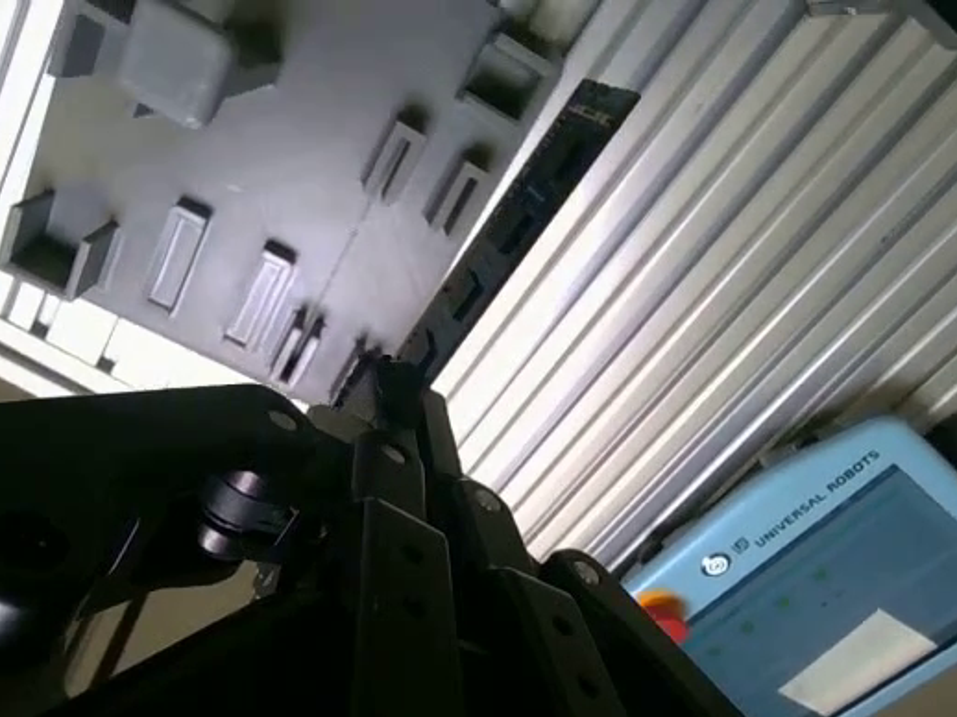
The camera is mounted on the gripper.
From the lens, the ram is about 14.6 centimetres away.
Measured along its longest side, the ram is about 6.6 centimetres.
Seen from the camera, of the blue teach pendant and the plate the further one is the blue teach pendant.
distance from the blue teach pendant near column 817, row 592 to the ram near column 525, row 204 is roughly 40.3 centimetres
